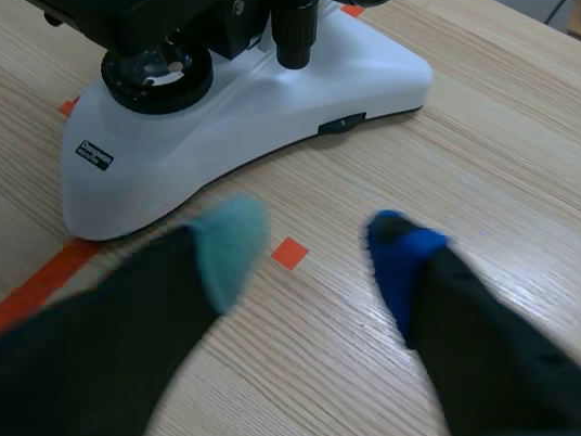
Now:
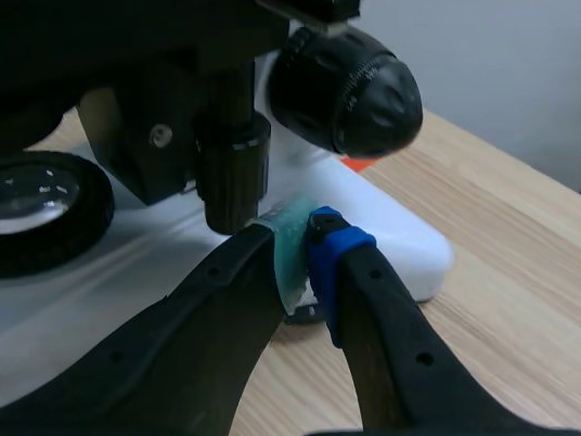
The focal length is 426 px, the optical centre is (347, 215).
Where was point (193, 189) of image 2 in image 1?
[254, 44]
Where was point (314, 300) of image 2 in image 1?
[346, 114]
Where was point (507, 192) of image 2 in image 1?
[472, 23]
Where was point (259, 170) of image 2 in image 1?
[313, 22]
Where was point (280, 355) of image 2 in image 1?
[325, 156]
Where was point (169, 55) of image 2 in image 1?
out of view
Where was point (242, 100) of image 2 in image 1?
out of view
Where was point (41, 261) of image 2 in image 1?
[187, 100]
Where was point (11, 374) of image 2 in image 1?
[186, 170]
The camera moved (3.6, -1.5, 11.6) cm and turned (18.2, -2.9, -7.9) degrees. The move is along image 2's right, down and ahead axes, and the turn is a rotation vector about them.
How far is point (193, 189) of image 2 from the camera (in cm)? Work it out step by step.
Same point in image 1: (254, 44)
Lens distortion: small
With the camera's turn undone = (254, 44) rotated by (-18.2, 2.9, 7.9) degrees = (296, 179)
Disparity in x = 296 - 193 = 103 px
Pixels from centre = 296 - 347 = -51 px
Depth = (focal length * move right - pixels from centre * move ahead) / disparity = (426 * 3.6 - (-51) * 11.6) / 103 = (1533.6 - (-591.6)) / 103 = 2125.2 / 103 = 20.6 cm
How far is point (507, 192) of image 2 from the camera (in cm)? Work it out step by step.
Same point in image 1: (472, 23)
Lens distortion: small
With the camera's turn undone = (472, 23) rotated by (-18.2, 2.9, 7.9) degrees = (500, 186)
Disparity in x = 500 - 507 = -7 px, too small to triangulate
Depth: about 37.6 cm
